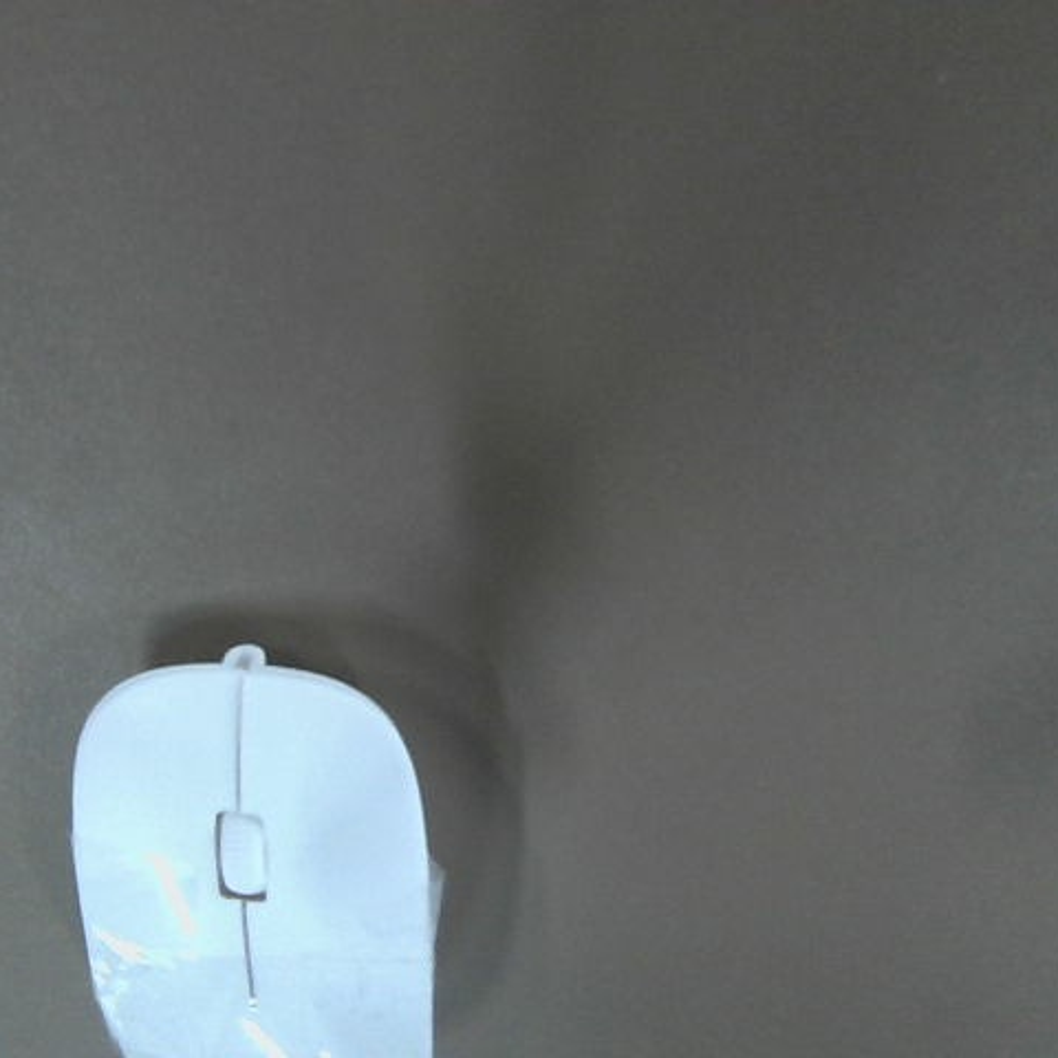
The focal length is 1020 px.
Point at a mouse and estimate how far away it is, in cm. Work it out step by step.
Location: (261, 882)
Opposite edges: (73, 850), (428, 850)
Span in the image = 428 − 73 = 355 px
Real span ≈ 5.8 cm
Distance = focal length × real span / span in the image = 1020 × 5.8 / 355 = 16.7 cm
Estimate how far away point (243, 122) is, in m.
0.127
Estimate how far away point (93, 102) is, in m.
0.127
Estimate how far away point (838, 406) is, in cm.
13.8
